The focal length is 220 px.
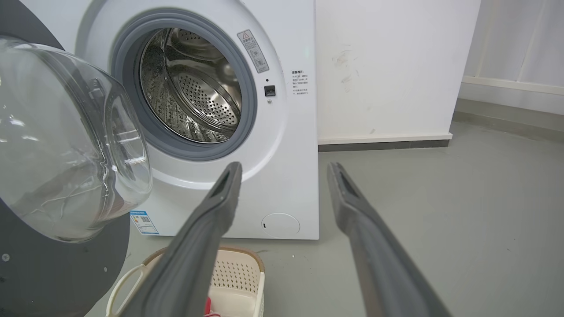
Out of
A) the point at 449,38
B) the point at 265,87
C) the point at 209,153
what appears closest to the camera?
the point at 265,87

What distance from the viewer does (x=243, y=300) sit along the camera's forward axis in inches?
21.67

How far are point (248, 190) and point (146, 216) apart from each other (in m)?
0.374

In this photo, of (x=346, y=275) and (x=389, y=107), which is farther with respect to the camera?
(x=389, y=107)

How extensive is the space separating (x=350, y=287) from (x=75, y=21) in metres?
0.870

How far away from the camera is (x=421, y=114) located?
3.305 feet

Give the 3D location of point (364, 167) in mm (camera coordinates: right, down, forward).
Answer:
(390, 54, 1004)

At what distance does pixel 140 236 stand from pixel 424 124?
1305mm

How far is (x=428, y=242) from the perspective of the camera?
0.642 metres

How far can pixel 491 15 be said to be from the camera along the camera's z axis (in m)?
1.070

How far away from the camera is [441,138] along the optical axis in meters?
1.047

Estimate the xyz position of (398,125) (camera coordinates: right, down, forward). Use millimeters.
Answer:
(574, -151, 1045)

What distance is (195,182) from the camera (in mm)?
609

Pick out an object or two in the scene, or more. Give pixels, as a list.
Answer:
- door (44, 273)

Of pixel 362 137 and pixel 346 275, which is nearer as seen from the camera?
pixel 346 275

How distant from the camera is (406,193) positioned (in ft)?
2.723

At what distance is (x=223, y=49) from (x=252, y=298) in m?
0.585

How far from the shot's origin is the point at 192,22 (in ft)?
1.346
